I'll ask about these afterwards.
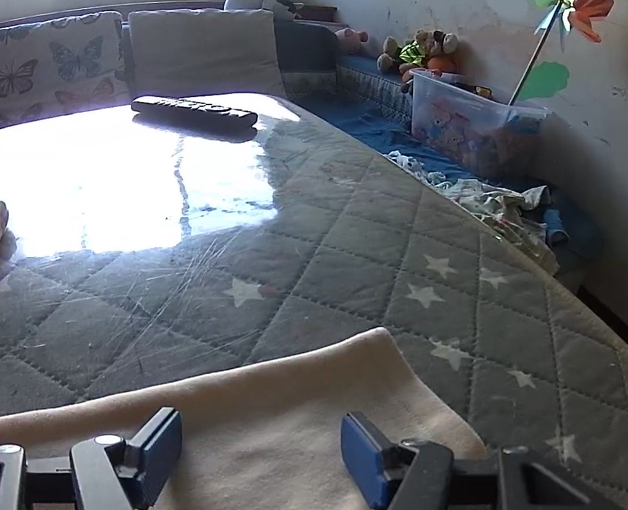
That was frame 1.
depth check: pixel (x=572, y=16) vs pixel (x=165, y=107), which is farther Pixel (x=572, y=16).
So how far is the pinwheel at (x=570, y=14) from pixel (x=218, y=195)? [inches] Approx. 50.0 inches.
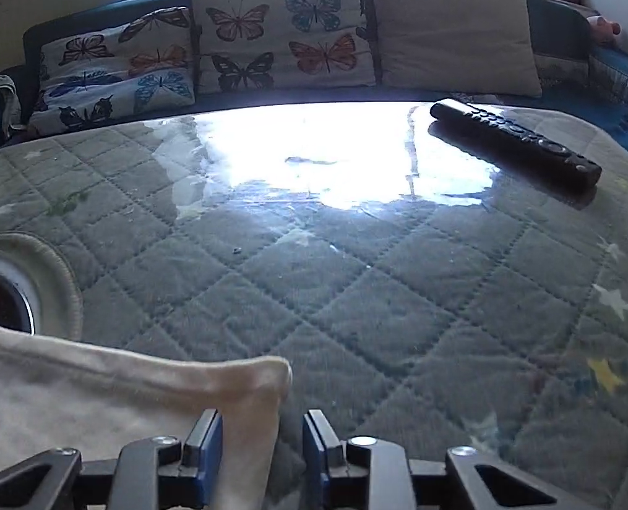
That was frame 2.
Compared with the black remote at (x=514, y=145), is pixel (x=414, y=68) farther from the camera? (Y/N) Y.
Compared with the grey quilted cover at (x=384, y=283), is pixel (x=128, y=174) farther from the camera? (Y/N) Y.
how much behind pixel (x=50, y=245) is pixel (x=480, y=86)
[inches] Approx. 47.8 inches.
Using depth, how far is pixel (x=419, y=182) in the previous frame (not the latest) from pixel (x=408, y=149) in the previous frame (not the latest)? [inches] Approx. 43.1 inches.
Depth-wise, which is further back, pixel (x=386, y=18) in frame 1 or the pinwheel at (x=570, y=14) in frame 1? Pixel (x=386, y=18) in frame 1.
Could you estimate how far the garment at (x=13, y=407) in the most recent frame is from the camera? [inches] Approx. 6.7 inches.
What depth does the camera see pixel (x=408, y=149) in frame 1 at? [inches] Approx. 57.2 inches.
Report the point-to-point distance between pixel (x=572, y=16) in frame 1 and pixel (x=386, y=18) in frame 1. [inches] Approx. 43.1 inches.
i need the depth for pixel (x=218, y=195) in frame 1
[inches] Approx. 13.5 inches.
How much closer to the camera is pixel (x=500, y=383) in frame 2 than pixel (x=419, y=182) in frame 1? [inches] 9.0 inches.
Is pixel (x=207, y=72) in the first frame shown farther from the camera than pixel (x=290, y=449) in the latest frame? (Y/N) Y.
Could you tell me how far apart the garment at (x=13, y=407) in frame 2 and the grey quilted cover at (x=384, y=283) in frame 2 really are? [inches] Approx. 7.7 inches.
